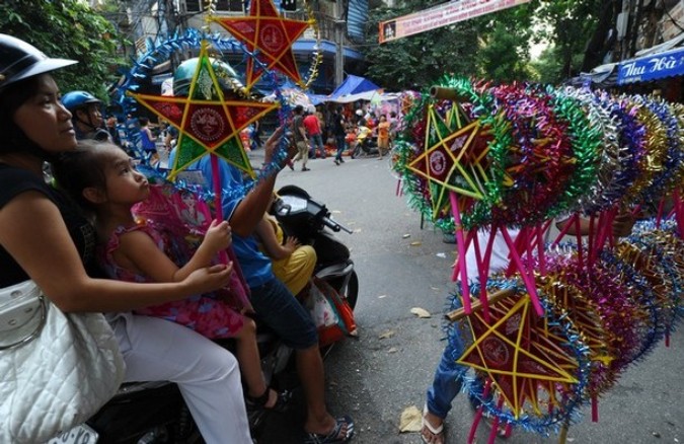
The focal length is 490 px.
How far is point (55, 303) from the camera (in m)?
1.09
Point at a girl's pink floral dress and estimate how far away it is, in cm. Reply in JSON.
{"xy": [184, 310], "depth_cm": 136.7}
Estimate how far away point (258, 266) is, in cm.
163.0
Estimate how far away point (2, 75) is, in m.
1.06
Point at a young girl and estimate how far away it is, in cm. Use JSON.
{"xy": [154, 254], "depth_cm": 125.9}
